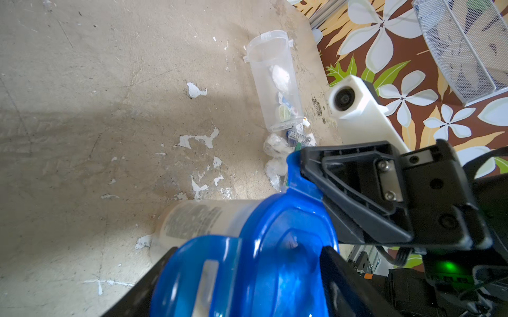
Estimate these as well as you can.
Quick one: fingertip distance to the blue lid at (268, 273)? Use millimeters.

20 mm

